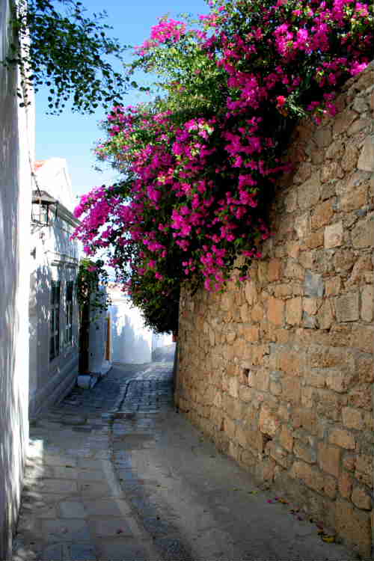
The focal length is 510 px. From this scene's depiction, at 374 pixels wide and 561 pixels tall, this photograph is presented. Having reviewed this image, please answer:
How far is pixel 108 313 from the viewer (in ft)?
64.5

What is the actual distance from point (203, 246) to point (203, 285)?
6.05 feet

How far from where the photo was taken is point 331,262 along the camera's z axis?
376 cm

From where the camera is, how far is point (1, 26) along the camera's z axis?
9.67ft

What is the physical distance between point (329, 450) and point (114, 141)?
474 cm

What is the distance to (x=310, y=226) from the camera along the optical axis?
4094mm

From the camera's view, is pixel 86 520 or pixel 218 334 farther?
pixel 218 334

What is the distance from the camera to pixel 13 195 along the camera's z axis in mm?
4176

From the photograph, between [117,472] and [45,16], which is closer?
[45,16]

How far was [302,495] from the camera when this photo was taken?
4.05 metres

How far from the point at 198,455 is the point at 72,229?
7.30 metres

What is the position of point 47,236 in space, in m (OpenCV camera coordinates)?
(-2.42, -0.76, 8.89)

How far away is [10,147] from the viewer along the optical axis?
3.79 metres

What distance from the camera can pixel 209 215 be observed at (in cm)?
489

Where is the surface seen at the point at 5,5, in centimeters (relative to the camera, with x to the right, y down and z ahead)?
(-110, -166, 310)

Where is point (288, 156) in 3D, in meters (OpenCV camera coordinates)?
(0.88, -1.08, 4.48)

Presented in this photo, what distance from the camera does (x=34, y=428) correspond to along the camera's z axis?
7.03 metres

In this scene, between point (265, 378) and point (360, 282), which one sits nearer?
point (360, 282)

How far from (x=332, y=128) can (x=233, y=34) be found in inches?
65.9

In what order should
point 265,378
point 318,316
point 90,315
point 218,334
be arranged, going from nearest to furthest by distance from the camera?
point 318,316, point 265,378, point 218,334, point 90,315

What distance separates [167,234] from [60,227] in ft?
16.3

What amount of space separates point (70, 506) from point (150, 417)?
413 centimetres

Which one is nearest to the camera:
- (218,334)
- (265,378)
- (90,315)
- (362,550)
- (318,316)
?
(362,550)
